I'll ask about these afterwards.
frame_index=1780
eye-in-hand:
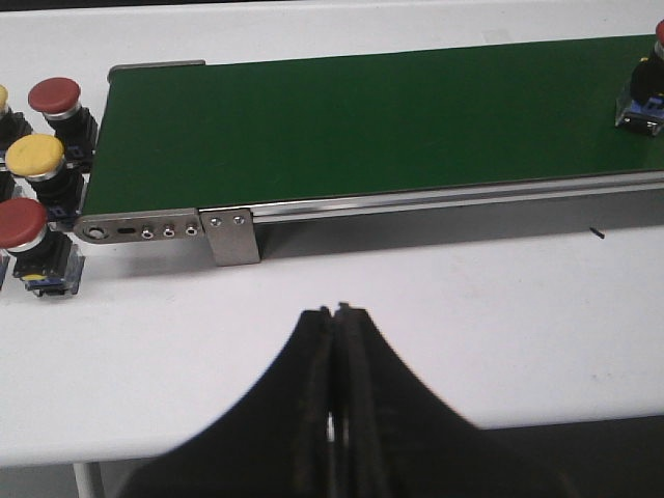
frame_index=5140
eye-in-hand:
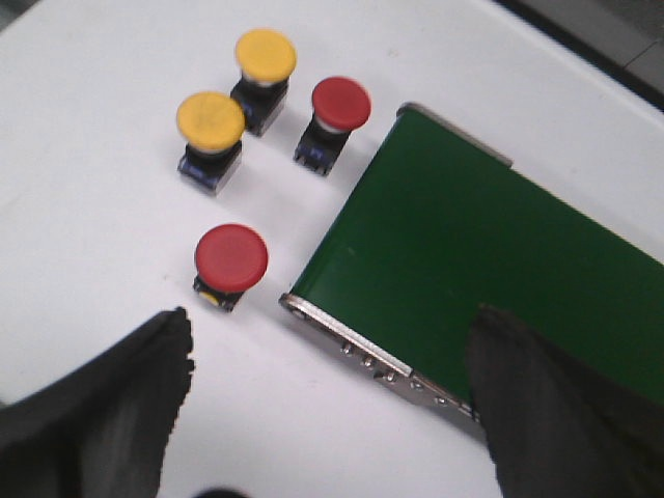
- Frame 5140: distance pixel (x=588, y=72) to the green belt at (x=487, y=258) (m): 0.274
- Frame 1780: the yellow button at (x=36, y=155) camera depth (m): 0.362
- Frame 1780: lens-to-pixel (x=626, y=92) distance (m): 0.389
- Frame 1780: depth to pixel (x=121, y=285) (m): 0.386
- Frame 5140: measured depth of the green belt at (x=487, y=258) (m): 0.311
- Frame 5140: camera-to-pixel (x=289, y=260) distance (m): 0.354
